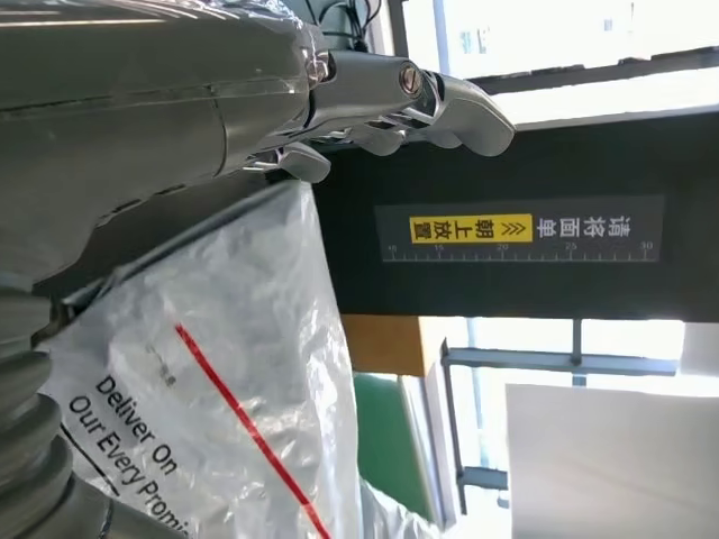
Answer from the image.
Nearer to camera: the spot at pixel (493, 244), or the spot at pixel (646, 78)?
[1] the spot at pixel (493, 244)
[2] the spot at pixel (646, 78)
[1]
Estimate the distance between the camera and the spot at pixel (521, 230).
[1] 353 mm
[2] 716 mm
[1]
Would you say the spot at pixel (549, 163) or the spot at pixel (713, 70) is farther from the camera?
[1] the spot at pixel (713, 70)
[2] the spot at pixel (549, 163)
[1]
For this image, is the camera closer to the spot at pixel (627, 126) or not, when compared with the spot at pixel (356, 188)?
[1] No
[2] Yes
[2]
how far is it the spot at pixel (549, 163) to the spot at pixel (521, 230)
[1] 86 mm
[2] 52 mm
[2]
